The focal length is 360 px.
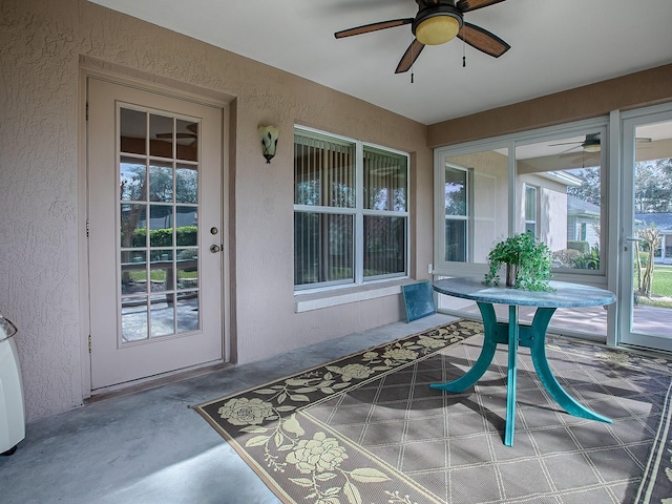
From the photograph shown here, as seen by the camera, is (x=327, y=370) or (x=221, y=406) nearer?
(x=221, y=406)

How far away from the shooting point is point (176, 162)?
2.79 m

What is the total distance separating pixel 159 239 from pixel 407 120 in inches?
133

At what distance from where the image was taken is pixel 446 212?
4.96 metres

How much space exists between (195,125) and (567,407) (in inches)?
130

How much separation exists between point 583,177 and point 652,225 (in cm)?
77

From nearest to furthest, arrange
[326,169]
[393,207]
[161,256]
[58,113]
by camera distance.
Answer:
[58,113] < [161,256] < [326,169] < [393,207]

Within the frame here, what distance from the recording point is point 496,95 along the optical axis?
12.6 feet

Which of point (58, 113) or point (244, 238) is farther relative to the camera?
point (244, 238)

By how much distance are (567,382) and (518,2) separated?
2645mm

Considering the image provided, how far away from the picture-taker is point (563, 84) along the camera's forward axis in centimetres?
357

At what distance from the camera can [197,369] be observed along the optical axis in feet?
9.55

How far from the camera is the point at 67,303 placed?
7.27 feet

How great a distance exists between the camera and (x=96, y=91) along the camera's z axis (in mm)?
2438

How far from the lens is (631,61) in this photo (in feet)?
10.2

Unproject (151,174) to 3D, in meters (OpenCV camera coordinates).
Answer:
(-1.39, -0.58, 2.69)

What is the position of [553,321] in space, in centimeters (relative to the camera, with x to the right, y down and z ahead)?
(257, 82, 420)

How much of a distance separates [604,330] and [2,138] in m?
5.28

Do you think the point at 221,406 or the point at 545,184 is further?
the point at 545,184

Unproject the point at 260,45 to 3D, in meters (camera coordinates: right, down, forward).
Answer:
(-0.60, -1.64, 2.84)

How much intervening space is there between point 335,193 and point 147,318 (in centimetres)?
224

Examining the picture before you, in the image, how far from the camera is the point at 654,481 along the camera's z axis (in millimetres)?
1569

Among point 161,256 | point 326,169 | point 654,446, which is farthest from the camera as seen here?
point 326,169
